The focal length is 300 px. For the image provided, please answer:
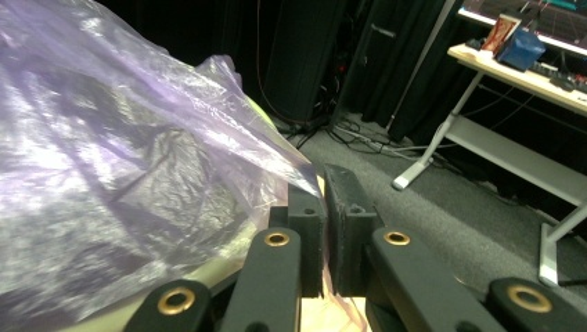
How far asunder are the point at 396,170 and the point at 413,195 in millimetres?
208

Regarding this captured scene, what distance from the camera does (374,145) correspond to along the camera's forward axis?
1.927 metres

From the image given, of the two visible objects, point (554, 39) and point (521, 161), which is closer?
point (554, 39)

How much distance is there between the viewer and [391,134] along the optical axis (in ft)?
6.745

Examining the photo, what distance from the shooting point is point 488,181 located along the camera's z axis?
1.858 m

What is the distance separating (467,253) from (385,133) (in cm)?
96.5

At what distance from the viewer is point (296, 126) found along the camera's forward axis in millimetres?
1780

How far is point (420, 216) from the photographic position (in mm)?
1504

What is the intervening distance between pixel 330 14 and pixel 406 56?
0.773 meters

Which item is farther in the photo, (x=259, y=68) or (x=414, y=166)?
(x=414, y=166)

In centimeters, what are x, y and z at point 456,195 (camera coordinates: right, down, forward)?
(94.0, 17.2, 172.5)

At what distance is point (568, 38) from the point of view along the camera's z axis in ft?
4.271

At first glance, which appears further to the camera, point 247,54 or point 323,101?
point 323,101

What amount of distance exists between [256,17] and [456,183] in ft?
4.848

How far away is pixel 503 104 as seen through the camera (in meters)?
1.629

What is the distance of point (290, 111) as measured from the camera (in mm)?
1681

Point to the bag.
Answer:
(125, 159)

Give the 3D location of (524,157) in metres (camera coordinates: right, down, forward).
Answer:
(1.214, -0.047, 1.568)
